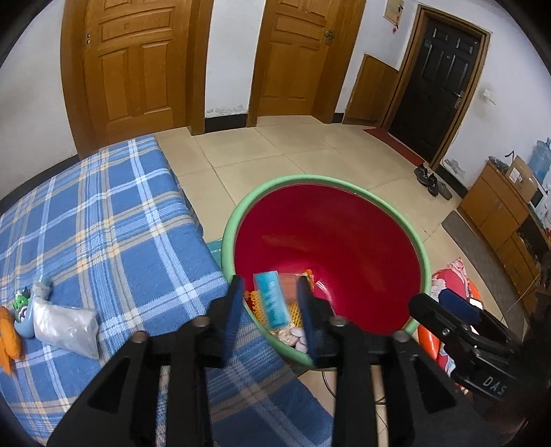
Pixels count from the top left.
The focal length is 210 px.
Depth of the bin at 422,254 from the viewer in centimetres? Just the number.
21.4
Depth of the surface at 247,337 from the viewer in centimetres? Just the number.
12.8
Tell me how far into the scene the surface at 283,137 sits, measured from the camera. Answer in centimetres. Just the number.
157.5
